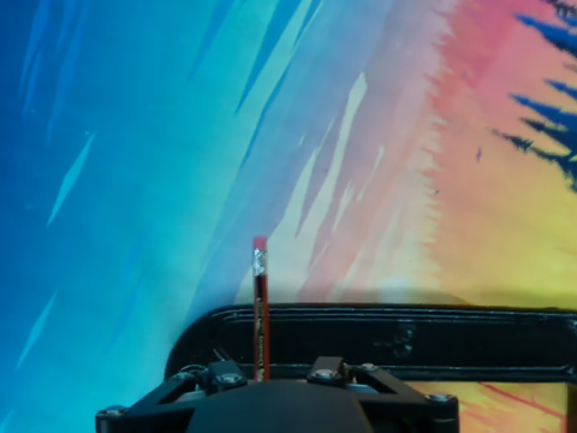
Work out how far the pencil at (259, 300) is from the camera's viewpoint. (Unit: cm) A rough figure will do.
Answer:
Its depth is about 34 cm.
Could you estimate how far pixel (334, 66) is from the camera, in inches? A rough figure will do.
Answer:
Its depth is about 13 in.
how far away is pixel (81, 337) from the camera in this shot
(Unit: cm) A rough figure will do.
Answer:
Somewhere near 35 cm.
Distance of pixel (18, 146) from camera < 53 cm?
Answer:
Yes.
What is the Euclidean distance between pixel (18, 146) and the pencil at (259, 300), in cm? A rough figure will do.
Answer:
Around 18 cm.
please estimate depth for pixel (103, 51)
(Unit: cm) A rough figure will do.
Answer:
About 33 cm.
